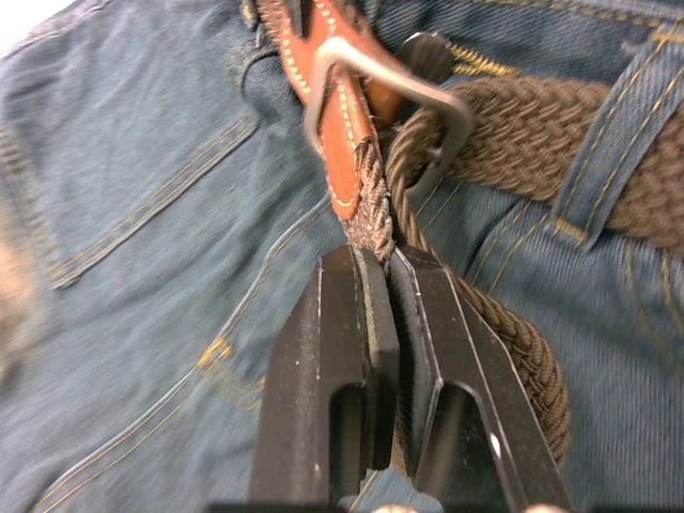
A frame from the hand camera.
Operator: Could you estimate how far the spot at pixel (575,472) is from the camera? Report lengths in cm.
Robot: 10.6 cm
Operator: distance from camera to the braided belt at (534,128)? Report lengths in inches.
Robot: 4.2 in
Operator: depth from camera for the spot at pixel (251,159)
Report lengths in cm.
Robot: 18.1 cm
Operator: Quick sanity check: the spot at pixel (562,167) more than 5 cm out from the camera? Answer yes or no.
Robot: yes
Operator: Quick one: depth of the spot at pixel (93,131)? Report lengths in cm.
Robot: 24.3 cm
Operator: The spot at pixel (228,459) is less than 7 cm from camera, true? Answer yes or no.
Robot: no
